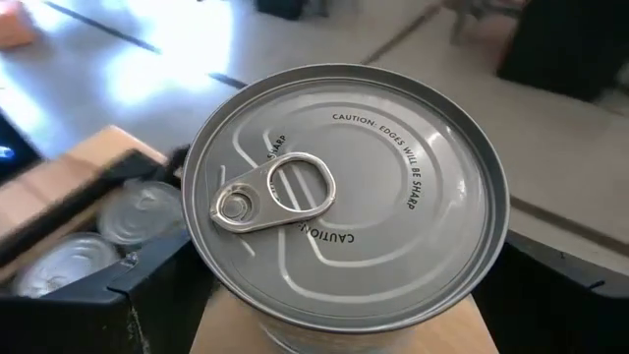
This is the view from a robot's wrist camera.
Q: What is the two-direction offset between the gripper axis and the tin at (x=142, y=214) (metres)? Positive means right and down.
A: [-0.213, 0.121]
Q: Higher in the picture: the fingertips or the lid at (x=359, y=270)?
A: the fingertips
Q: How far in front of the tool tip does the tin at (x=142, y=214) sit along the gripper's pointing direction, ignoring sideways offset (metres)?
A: 0.241
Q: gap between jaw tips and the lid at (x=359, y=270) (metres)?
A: 0.032
